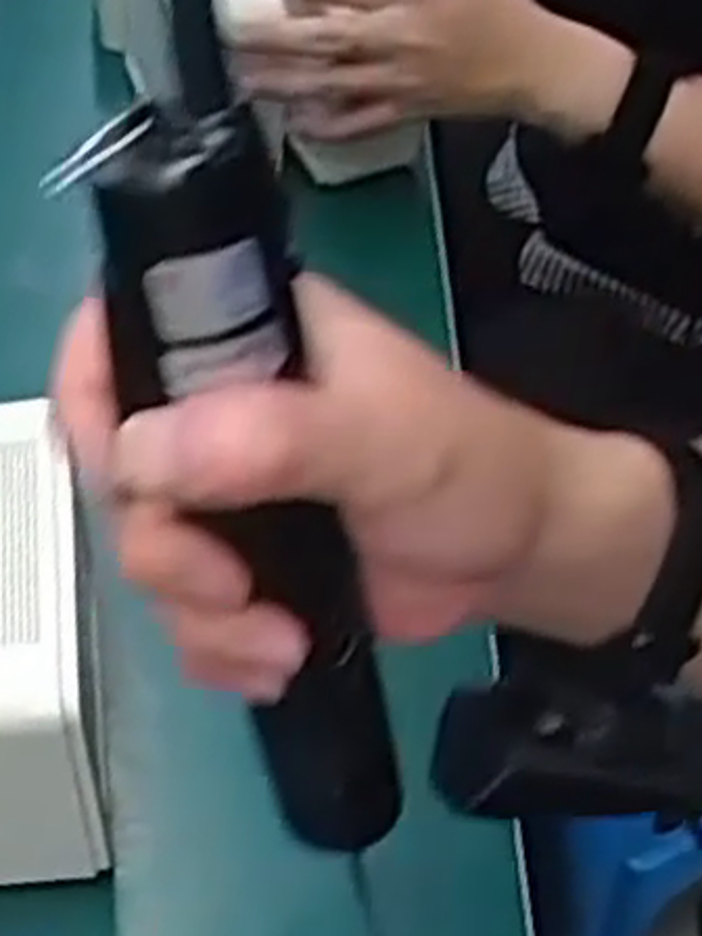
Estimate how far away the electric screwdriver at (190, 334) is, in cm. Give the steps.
Edges: (138, 102), (379, 839)
Real size across the line of sight ≈ 17.4 cm
Size in pixels = √((379 - 138)² + (839 - 102)²) = 775 px
Focal length ≈ 1530 px
Depth = focal length · real size / size in pixels = 1530 · 17.4 / 775 = 34.4 cm
